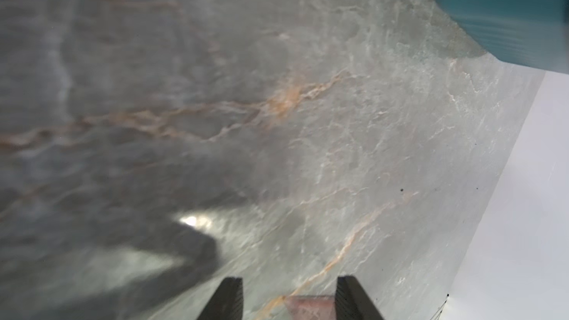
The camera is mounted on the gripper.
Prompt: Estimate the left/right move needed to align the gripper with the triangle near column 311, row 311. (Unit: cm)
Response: 1.7 cm right

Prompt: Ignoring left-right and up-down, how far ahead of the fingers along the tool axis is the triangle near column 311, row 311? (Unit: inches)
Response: 1.5 in

